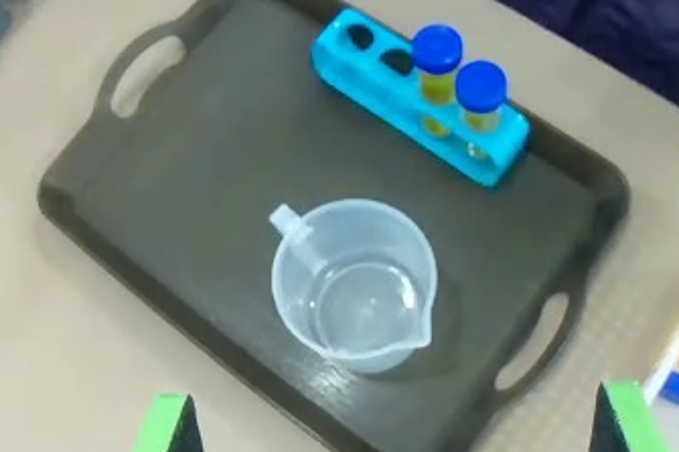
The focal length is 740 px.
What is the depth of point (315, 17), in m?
0.615
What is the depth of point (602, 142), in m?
0.571
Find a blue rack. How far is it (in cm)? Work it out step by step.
Position in the image: (359, 55)
Endpoints: (322, 30), (515, 157)
Size in the image = √((515 - 322)² + (157 - 30)²) = 231 px
Actual size ≈ 17.4 cm
Depth = focal length · actual size / size in the image = 740 · 17.4 / 231 = 55.7 cm
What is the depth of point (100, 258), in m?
0.527
